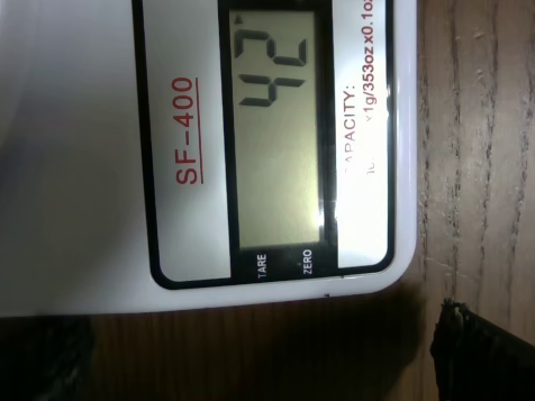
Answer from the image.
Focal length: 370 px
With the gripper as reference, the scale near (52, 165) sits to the left.
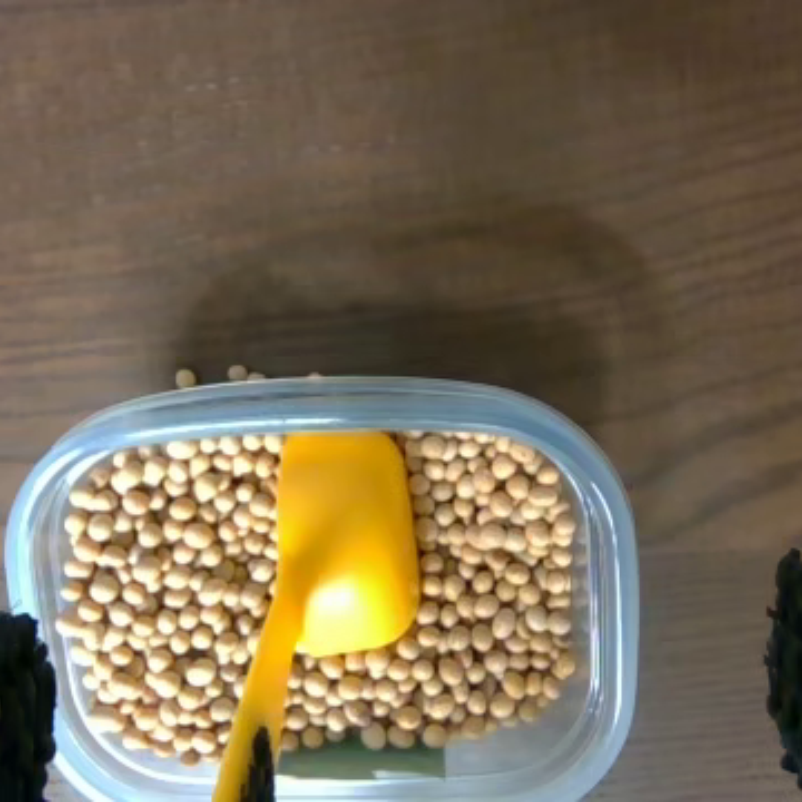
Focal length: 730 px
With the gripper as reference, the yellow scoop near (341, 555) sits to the left.
